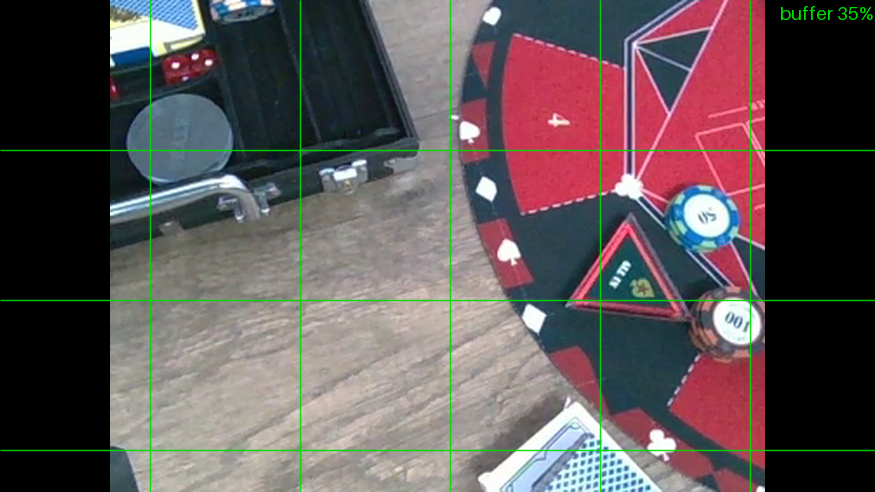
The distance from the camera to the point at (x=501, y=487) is 0.334 m.
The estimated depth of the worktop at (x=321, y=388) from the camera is 0.368 m.
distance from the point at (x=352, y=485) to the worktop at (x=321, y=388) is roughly 0.053 m
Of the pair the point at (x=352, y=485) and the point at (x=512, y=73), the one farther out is the point at (x=512, y=73).
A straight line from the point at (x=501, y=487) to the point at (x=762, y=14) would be 0.372 m long.
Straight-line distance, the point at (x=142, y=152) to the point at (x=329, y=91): 0.117 m.
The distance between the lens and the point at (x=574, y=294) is 0.386 m.
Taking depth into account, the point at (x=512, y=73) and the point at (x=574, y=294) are 0.157 m apart.
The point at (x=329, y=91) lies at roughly 0.428 m from the camera.
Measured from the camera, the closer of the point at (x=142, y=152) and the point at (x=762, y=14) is the point at (x=142, y=152).
